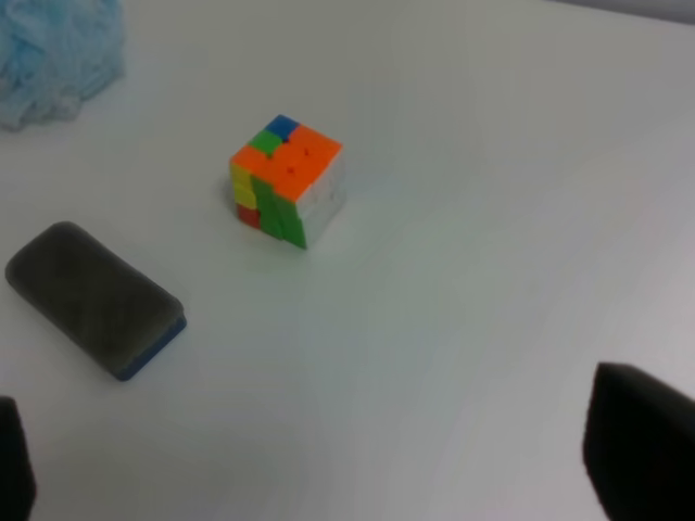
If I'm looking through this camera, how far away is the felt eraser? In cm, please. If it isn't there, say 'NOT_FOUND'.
41.5
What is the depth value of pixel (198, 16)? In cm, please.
59.8
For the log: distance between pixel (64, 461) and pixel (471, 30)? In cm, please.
46.2
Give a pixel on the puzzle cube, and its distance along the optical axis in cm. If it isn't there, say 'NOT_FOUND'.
(288, 180), 42.1 cm
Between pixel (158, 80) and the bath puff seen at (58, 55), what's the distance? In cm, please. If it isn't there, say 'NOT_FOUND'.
8.0
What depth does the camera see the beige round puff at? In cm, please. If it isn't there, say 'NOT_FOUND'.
NOT_FOUND
